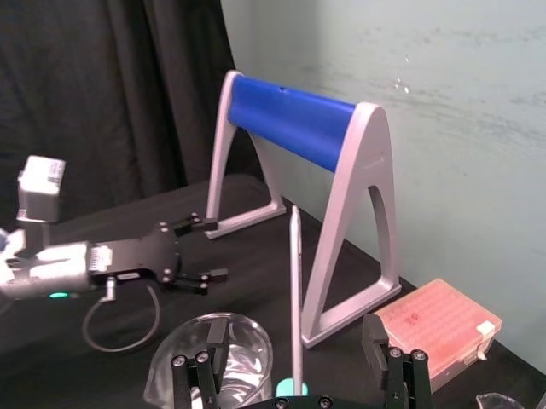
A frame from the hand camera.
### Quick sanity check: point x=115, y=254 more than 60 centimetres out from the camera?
No.

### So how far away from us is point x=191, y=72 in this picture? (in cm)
88.4 centimetres.

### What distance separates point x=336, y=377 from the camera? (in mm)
371 millimetres.

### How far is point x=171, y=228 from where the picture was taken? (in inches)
16.3 inches.

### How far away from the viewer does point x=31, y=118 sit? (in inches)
41.0 inches.

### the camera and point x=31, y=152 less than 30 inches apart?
No.

